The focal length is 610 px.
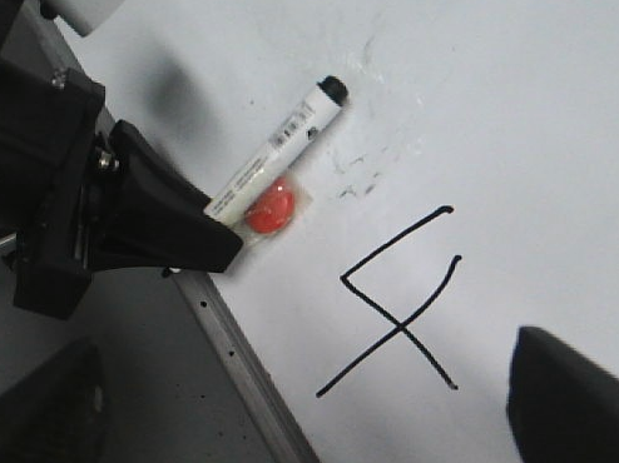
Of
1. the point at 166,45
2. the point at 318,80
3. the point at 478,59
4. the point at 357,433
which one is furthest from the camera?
the point at 166,45

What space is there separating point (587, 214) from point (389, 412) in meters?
0.114

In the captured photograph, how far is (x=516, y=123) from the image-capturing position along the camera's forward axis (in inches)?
9.34

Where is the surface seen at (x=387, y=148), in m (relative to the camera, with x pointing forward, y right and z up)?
(0.271, 0.035, 0.037)

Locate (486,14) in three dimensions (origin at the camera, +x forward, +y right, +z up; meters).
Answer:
(0.247, 0.072, 0.088)

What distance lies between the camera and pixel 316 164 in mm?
293

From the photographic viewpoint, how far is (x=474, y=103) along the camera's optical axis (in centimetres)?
24.8

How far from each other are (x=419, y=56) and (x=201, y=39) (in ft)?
0.466

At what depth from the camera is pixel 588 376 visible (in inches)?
3.67

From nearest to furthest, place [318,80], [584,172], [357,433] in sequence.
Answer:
[584,172] < [357,433] < [318,80]

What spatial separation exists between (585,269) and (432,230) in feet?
0.198

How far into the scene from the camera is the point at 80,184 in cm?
24.0

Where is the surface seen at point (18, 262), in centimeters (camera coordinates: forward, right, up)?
(23.5, -11.1, -1.2)

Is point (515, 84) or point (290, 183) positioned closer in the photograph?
point (515, 84)

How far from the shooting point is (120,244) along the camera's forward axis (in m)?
0.272

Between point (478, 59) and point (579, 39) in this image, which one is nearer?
point (579, 39)

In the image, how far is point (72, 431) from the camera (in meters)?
0.099

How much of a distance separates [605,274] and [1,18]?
23.0cm

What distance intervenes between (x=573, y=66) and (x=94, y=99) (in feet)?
0.619

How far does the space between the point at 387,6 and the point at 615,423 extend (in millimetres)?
232

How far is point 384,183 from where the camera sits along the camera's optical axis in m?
0.271

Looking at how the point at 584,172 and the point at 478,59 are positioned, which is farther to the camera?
the point at 478,59

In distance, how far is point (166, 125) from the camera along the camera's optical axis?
0.361 metres
